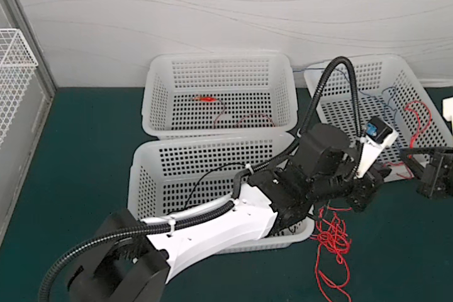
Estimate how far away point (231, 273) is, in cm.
91.8
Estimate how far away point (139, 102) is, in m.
1.075
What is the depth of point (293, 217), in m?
0.633
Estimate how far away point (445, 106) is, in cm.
64.1
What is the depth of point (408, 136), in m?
1.129
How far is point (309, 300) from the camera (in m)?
0.880
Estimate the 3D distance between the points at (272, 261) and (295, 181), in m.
0.320
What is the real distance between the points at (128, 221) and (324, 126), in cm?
30.9
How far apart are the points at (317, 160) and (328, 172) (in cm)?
4.4
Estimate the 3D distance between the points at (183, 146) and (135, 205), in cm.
16.9
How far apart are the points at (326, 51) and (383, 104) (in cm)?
20.5
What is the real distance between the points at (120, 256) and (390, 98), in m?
0.861
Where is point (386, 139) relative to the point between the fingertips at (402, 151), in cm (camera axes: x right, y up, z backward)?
-3.0, 1.8, 1.4
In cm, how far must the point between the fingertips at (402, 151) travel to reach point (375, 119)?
7.2
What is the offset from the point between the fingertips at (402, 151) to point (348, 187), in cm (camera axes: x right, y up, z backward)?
-8.6, -5.5, 0.4
